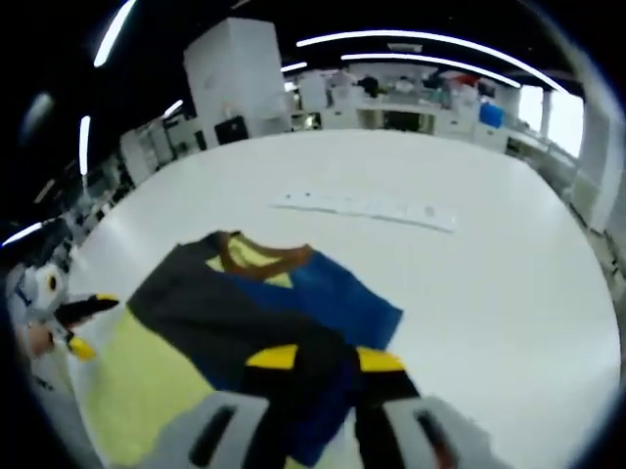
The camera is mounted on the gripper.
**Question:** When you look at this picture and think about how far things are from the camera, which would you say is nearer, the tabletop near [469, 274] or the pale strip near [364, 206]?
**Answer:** The tabletop.

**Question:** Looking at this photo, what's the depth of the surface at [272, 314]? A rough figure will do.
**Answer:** Approximately 18 cm.

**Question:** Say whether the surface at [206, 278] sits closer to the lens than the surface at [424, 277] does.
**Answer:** No.

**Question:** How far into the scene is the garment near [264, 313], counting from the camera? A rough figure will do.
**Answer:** Approximately 18 cm.

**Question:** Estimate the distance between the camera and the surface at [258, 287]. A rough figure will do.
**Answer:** Approximately 21 cm.

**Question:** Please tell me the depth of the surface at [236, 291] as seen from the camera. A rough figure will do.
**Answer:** Approximately 21 cm.

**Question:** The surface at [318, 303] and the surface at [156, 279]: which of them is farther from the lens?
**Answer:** The surface at [156, 279].

